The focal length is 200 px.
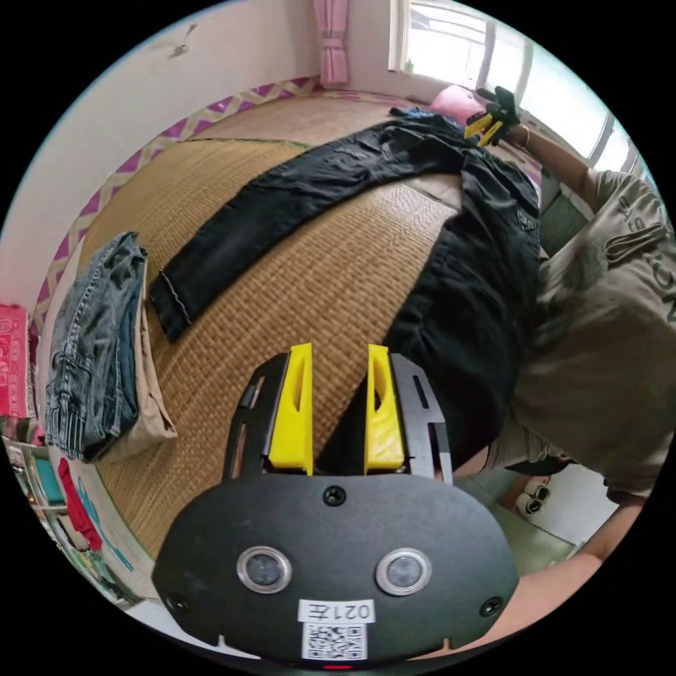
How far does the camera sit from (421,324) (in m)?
0.204

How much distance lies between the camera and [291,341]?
8.35 inches

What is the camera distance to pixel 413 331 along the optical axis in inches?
7.98

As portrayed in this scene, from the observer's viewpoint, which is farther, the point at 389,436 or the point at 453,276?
the point at 453,276

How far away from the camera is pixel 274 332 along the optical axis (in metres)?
0.216

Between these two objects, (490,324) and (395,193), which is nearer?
(490,324)

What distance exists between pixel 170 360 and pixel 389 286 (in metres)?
0.305

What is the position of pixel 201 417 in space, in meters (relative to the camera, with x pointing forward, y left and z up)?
(0.194, 0.166, -0.089)

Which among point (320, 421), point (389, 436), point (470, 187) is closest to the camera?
point (389, 436)

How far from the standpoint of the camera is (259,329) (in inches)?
8.58

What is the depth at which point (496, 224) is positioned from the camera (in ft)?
0.778

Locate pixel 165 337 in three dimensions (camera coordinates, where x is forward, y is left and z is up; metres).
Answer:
(0.222, 0.251, 0.008)

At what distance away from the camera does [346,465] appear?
17.1cm

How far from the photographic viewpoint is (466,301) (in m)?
0.205

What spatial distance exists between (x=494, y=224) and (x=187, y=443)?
557 millimetres

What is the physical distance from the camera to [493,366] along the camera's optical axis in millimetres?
185

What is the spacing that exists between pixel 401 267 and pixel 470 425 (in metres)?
0.200

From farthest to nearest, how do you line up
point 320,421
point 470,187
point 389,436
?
point 470,187 → point 320,421 → point 389,436

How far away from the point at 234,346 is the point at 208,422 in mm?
96

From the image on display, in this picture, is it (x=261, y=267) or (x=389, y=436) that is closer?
(x=389, y=436)

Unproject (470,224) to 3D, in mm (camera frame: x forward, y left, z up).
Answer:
(239, -202, 184)

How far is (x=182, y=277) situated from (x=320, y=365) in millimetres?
253

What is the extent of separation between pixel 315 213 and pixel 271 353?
0.213 metres
